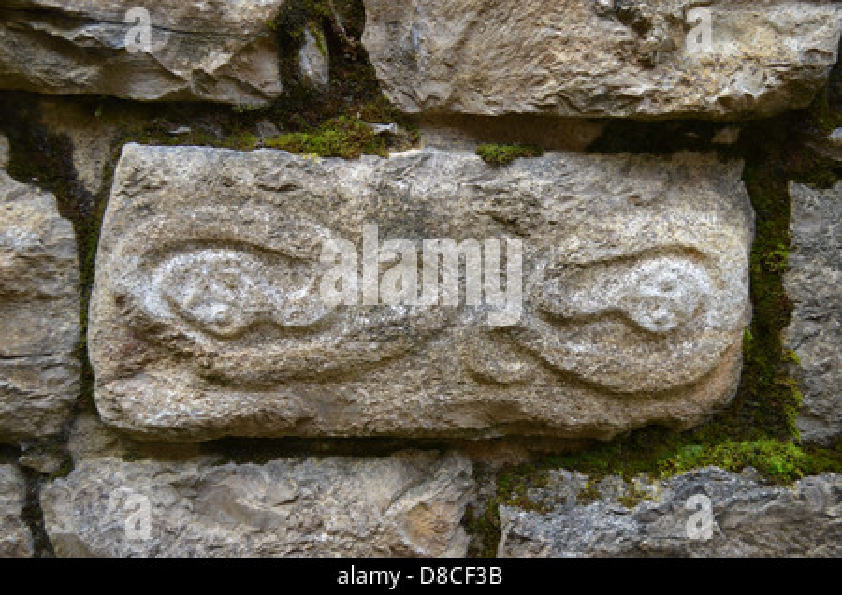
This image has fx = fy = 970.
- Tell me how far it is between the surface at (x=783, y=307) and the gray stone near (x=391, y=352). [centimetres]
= 28.5
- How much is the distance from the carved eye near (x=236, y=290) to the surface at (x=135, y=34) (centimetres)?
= 18.8
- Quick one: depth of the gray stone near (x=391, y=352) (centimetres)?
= 66.8
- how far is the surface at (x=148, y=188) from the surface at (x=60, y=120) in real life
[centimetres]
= 9.9
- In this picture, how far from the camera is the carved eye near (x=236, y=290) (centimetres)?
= 65.9
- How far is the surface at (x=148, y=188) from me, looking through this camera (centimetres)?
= 65.9
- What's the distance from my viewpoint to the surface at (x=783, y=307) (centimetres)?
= 70.2
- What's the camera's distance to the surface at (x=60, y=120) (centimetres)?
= 69.8
